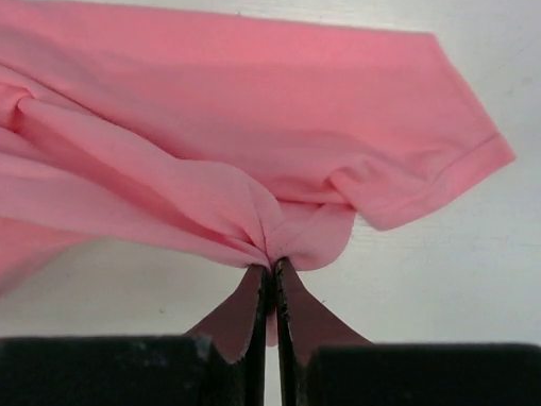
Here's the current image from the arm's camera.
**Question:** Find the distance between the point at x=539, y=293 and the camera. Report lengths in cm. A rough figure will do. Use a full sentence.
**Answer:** The distance between the lens and the point at x=539, y=293 is 34 centimeters.

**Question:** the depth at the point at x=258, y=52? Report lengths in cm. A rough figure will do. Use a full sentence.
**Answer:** Measured from the camera, the point at x=258, y=52 is 28 centimeters away.

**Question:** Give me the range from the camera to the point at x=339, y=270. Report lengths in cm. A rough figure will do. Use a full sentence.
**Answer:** The camera is separated from the point at x=339, y=270 by 32 centimeters.

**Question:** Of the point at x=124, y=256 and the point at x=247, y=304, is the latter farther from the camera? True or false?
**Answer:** False

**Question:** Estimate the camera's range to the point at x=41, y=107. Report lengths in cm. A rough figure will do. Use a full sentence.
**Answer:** Measured from the camera, the point at x=41, y=107 is 26 centimeters away.

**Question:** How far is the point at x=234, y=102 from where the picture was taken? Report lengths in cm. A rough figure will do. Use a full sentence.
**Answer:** The depth at the point at x=234, y=102 is 28 centimeters.

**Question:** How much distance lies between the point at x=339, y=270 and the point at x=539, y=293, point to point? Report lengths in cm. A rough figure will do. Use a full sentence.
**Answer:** The distance from the point at x=339, y=270 to the point at x=539, y=293 is 17 centimeters.

